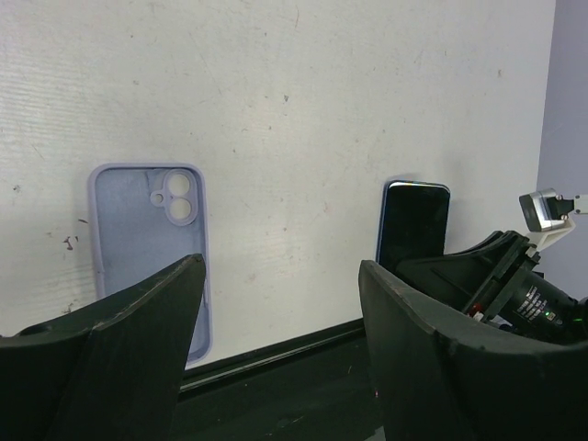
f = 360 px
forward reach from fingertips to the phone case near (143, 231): 7.2cm
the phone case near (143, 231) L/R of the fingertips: left
